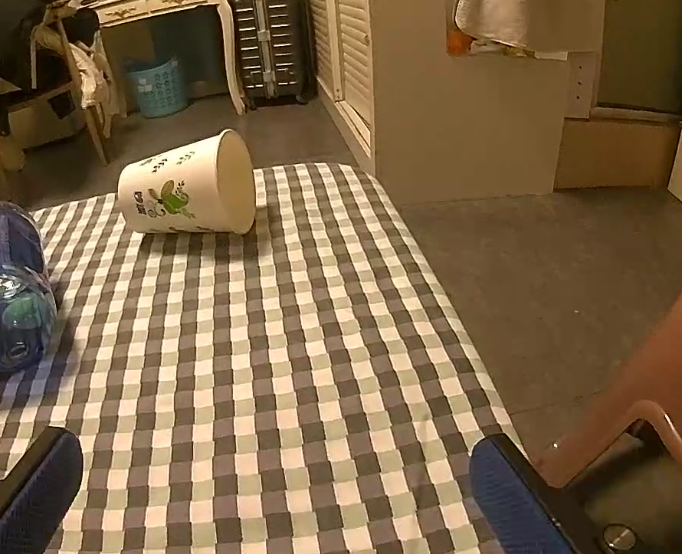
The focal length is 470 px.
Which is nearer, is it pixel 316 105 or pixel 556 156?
pixel 556 156

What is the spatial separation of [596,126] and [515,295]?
74.0 centimetres

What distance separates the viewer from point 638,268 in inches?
45.23

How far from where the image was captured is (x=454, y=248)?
1.225m

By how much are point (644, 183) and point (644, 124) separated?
245mm

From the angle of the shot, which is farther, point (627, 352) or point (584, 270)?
point (584, 270)

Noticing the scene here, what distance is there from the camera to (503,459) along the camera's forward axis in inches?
3.74

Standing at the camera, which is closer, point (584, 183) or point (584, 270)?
point (584, 270)

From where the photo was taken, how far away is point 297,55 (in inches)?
83.46

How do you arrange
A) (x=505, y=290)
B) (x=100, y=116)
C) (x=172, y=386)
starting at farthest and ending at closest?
(x=100, y=116) > (x=505, y=290) > (x=172, y=386)

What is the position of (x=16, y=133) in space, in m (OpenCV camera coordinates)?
(-1.634, -0.769, 1.929)

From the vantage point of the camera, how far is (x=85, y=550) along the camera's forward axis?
0.465 feet

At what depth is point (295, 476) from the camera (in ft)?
0.577

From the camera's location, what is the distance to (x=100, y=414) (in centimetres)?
19.9

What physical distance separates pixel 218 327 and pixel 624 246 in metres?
1.348

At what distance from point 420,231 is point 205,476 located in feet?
3.846

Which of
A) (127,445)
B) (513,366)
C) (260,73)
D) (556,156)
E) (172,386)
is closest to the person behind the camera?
(127,445)

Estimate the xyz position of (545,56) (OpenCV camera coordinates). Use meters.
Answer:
(0.602, -0.628, 1.162)

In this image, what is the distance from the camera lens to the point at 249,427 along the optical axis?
0.195 m

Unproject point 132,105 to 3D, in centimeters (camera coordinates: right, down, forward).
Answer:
(-114.6, -98.9, 236.2)

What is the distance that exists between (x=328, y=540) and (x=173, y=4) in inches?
90.24

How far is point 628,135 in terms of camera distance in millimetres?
1372

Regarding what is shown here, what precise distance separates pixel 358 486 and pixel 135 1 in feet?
7.626
